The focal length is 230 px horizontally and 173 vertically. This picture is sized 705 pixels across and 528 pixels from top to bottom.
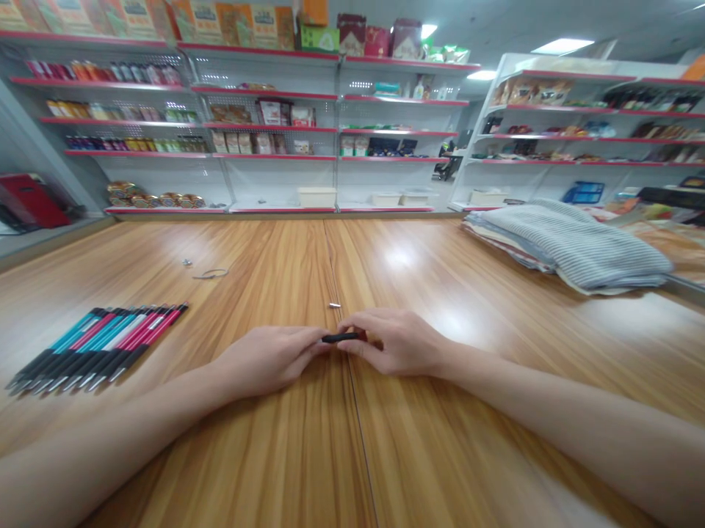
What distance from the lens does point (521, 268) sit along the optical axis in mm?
495

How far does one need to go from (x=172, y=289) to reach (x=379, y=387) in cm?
37.2

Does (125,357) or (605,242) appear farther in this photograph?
(605,242)

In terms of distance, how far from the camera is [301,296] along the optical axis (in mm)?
371

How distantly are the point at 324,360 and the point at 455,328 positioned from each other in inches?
7.39

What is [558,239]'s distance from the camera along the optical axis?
1.494 ft

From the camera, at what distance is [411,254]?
534 millimetres

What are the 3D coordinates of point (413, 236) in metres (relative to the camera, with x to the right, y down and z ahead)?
(0.166, -0.100, 0.637)

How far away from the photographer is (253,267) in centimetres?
44.4

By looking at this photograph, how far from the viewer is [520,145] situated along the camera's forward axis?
2.587m

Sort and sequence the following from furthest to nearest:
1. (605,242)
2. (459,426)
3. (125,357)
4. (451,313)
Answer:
1. (605,242)
2. (451,313)
3. (125,357)
4. (459,426)

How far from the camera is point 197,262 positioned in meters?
0.451

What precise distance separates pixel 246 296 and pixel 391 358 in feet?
0.842

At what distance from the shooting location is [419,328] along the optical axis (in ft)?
0.783

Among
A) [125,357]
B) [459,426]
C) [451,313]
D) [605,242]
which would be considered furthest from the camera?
[605,242]

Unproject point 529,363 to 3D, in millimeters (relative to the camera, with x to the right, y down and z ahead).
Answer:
(212, 159, 283)

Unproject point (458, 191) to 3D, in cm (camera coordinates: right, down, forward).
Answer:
(135.2, -125.0, 300.5)

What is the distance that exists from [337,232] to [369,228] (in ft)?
0.329

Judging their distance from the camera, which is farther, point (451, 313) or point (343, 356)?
point (451, 313)

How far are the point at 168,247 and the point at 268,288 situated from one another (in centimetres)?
31.7

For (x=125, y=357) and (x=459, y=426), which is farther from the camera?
(x=125, y=357)

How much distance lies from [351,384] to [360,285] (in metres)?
0.207

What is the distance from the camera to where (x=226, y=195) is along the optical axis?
8.511ft
